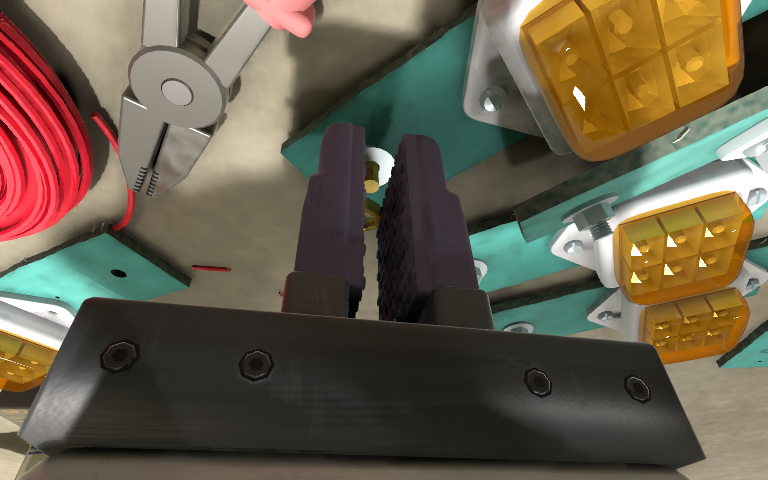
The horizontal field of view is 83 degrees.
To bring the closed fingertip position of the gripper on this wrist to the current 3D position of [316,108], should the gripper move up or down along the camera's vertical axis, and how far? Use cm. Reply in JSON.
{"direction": "up", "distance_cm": 2.6}

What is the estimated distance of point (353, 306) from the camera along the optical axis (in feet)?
0.28

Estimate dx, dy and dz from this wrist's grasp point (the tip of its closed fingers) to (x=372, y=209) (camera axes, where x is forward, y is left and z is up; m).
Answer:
(0.005, 0.000, -0.009)

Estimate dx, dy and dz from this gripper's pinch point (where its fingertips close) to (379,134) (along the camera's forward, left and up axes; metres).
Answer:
(0.014, -0.002, 0.017)

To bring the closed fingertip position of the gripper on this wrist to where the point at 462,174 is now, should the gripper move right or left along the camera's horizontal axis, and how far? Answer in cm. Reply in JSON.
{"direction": "right", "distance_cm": 3.5}

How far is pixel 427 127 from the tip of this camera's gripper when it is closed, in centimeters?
3.0

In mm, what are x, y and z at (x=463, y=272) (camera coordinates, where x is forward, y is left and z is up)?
(88, -16, -7)

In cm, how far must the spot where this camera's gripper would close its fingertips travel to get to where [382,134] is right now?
2.2

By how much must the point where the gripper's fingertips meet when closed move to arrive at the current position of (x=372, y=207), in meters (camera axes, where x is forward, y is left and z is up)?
(0.006, 0.000, -0.008)

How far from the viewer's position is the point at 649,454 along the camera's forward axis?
6.4cm

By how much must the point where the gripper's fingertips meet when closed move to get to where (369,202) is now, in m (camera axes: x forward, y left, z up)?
(0.006, 0.001, -0.006)

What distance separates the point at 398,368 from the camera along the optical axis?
6.5 cm

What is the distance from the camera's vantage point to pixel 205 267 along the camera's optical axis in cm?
21.1

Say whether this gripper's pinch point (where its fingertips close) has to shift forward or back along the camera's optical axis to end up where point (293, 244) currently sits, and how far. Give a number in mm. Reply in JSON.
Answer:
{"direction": "forward", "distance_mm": 71}

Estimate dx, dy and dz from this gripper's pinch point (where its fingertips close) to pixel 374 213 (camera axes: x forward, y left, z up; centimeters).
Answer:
(0.5, -0.1, -1.0)

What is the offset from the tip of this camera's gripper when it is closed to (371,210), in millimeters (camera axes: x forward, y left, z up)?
(5, 0, -9)

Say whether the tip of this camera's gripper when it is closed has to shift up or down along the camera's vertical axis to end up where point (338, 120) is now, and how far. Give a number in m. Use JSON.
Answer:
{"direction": "up", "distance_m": 0.020}
